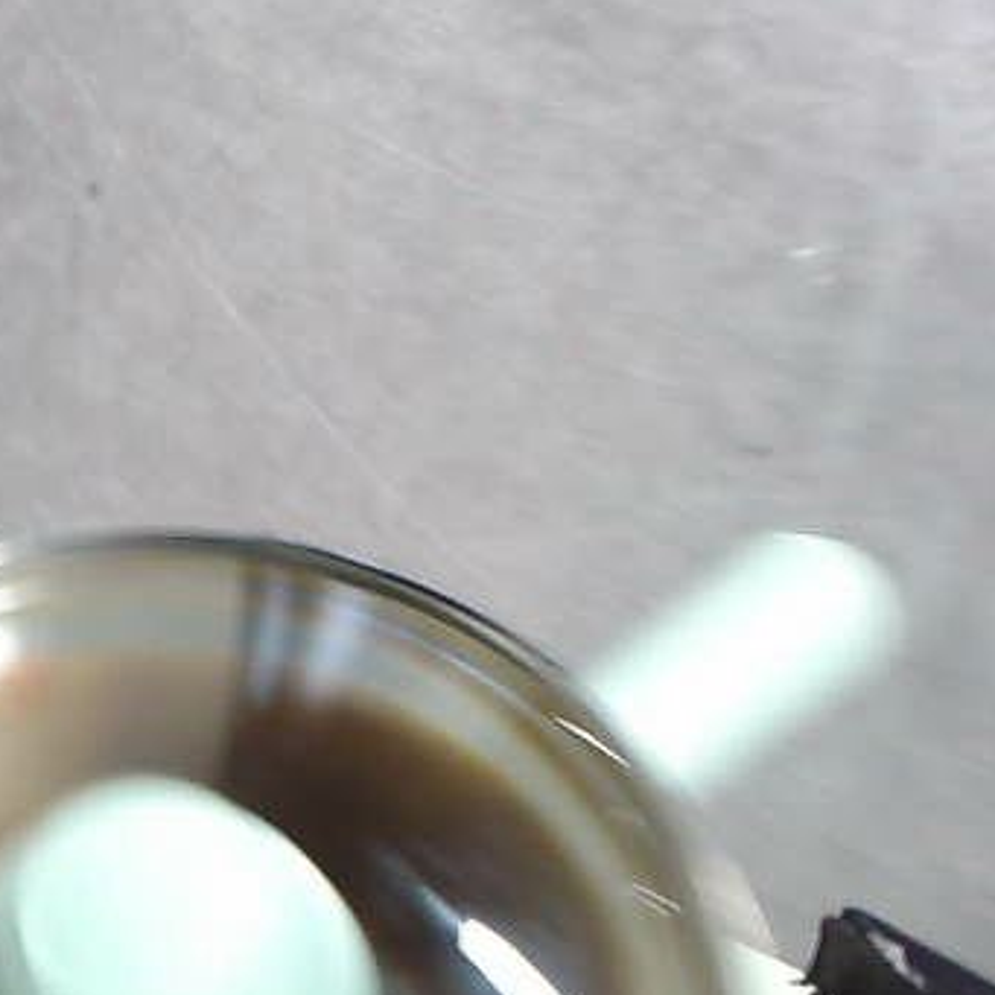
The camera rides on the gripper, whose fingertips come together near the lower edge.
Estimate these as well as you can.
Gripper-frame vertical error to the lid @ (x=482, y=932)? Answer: down by 3.7 centimeters
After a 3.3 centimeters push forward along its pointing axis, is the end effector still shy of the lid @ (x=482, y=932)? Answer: yes
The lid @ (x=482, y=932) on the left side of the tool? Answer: no
